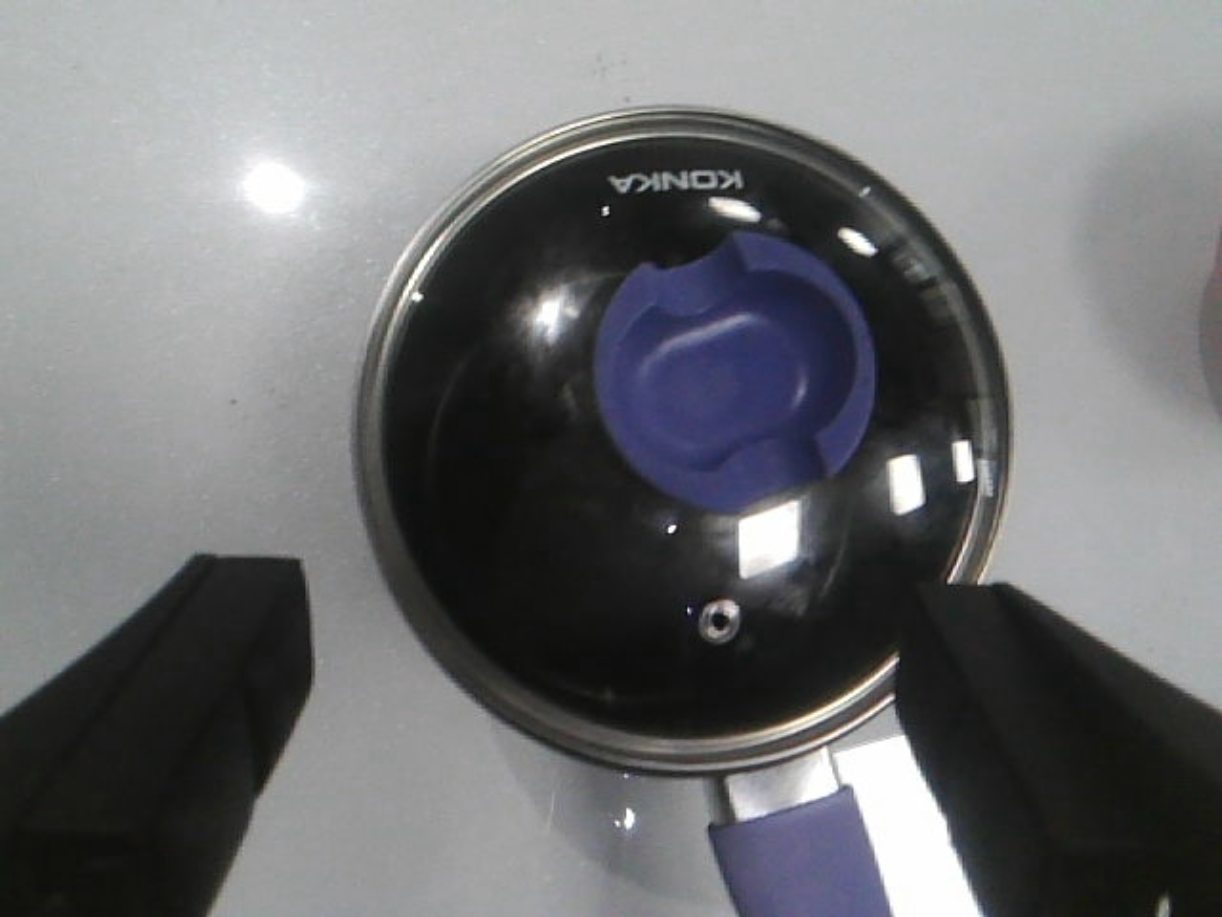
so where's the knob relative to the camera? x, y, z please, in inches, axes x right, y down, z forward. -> [1.0, -0.4, 7.8]
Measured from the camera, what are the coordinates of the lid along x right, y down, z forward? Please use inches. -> [0.5, 0.2, 7.6]
